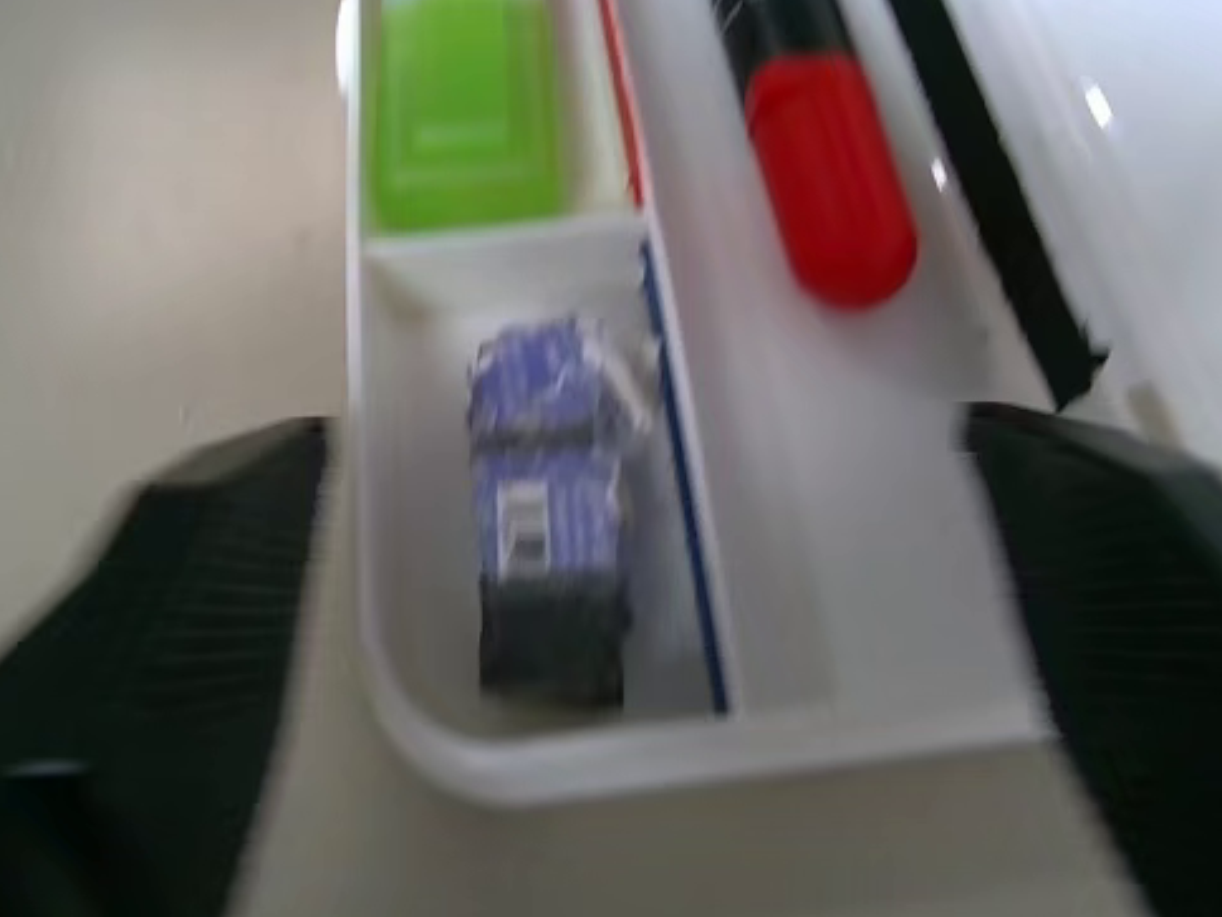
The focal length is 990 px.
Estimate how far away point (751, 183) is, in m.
0.145
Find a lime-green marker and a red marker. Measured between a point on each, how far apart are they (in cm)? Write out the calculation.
Lime-green marker: pixel (468, 117), depth ≈ 12.7 cm
Red marker: pixel (816, 130), depth ≈ 12.8 cm
Offset in the image plane ≈ 4.5 cm
Depth offset = 12.8 - 12.7 = 0.1 cm
Straight-line distance = √(offset in the image plane² + depth offset²) = √(4.5² + 0.1²) = 4.5 cm
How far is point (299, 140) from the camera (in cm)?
15.8
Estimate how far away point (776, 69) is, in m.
0.134
